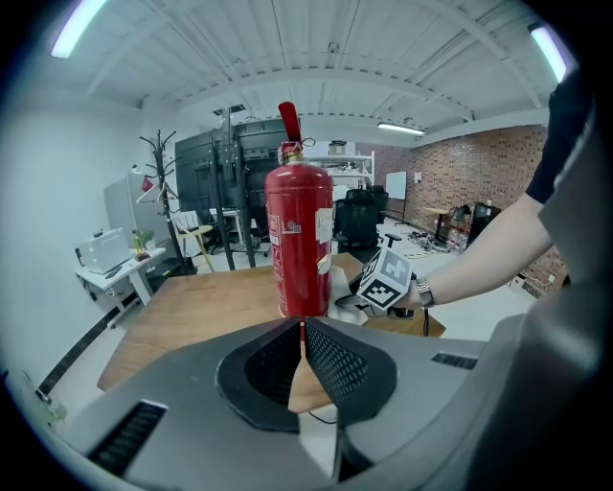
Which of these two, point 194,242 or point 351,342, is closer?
point 351,342

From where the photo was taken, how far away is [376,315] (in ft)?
0.826

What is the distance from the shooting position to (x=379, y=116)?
2.479 m

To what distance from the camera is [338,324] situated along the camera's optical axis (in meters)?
0.092

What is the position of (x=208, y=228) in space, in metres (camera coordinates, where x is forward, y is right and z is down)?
(1.776, -1.269, -0.166)

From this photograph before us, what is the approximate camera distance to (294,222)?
229mm

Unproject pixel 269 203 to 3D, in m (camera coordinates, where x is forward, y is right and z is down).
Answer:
(0.245, -0.055, -0.065)

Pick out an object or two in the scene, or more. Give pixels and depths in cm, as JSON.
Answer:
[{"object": "table", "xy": [192, 307], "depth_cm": 42.5}, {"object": "extinguisher", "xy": [298, 239], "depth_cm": 23.8}, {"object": "cloth", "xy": [340, 292], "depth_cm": 33.9}]

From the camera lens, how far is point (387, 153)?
382.7cm

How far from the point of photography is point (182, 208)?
1139 mm

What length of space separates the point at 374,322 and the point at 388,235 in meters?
1.235

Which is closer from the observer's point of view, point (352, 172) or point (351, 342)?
point (351, 342)

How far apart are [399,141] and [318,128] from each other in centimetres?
227.4

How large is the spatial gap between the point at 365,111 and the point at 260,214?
3.161m

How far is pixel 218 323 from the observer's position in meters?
0.373

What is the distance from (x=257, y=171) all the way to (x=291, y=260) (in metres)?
1.029

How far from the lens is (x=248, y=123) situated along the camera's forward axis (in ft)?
3.073

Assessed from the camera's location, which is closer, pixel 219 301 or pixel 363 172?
pixel 219 301
